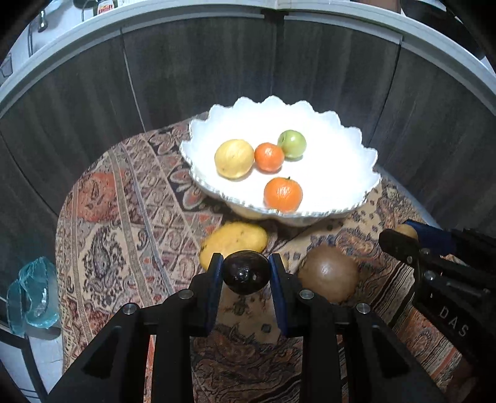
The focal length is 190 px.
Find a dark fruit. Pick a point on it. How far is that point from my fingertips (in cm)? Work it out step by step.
Where the fingertips would meet: at (245, 260), depth ≈ 13.1 cm
Dark fruit: at (246, 272), depth ≈ 10.0 cm
Forward = object depth − fingertip depth = 10.0 − 13.1 = -3.1 cm
Right of the fingertips ≈ 0.1 cm
Down from the fingertips ≈ -0.1 cm
Distance = √(forward² + right² + down²) = √((-3.1)² + 0.1² + (-0.1)²) = 3.1 cm
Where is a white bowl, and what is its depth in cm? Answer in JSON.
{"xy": [350, 149], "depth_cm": 27.1}
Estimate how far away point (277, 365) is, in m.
0.137
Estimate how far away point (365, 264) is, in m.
0.199
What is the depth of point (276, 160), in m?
0.264
